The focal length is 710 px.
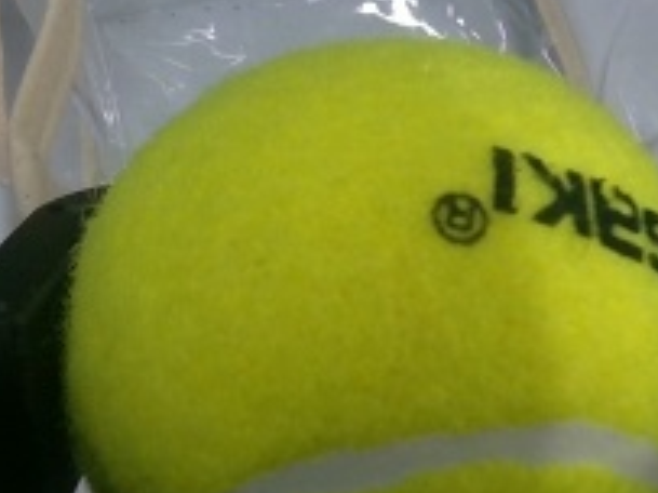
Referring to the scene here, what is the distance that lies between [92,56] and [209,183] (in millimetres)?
325

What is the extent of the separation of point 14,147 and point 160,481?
0.08 metres

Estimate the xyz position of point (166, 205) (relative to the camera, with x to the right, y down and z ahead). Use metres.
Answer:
(-0.016, -0.004, 0.067)

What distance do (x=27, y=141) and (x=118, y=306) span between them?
7.0 centimetres

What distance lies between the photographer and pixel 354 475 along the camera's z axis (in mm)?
57

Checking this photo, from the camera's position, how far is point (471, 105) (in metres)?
0.07

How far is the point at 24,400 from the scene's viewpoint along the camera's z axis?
0.235 ft

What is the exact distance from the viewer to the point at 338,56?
76mm

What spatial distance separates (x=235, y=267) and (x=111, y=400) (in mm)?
18

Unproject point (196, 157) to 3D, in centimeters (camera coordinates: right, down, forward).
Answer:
(-1.3, -0.9, 6.8)

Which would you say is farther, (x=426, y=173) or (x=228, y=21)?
(x=228, y=21)

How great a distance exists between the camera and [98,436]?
0.221ft

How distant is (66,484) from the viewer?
0.263 ft

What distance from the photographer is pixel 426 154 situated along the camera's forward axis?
0.06 metres

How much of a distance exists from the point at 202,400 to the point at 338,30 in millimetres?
328

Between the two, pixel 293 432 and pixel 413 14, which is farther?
pixel 413 14

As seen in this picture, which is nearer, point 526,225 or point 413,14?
point 526,225

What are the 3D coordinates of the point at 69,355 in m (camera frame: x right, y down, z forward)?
(-0.027, 0.011, 0.072)

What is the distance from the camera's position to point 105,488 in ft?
0.22

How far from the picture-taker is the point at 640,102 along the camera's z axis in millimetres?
350
